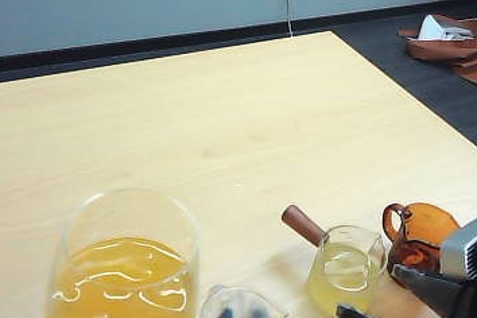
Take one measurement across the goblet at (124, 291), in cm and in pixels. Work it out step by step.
Actual span ~ 7.2 cm
Edges: (47, 291), (197, 291)
Span in pixels = 197 - 47 = 150 px
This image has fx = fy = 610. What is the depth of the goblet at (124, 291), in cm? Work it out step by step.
Depth = focal length * actual span / span in pixels = 610 * 7.2 / 150 = 29.3 cm
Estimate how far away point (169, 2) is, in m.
2.26
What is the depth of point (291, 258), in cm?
57.6
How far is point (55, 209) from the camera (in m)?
0.56
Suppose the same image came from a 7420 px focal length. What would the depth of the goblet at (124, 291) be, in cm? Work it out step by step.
Depth = focal length * actual span / span in pixels = 7420 * 7.2 / 150 = 356.2 cm
